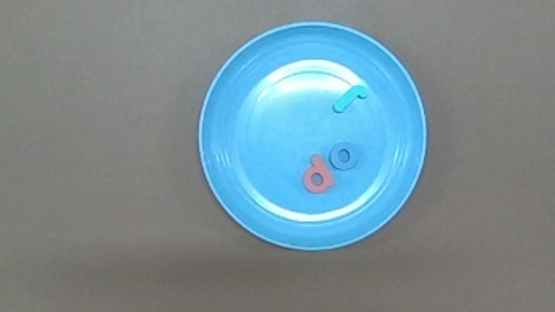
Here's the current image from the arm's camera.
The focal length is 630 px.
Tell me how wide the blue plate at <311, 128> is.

19.7 centimetres.

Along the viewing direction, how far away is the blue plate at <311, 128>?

56.3 centimetres.

